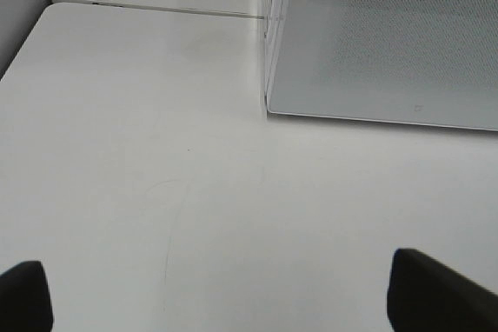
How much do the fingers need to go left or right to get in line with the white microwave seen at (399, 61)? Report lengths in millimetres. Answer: Best guess: 203 millimetres to the right.
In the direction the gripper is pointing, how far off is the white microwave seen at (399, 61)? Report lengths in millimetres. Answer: Approximately 392 millimetres.
